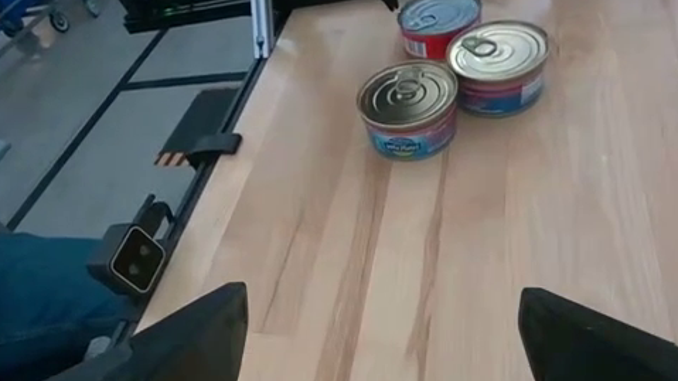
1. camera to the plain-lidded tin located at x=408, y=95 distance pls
about 38.6 centimetres
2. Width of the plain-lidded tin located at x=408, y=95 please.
about 7.9 centimetres
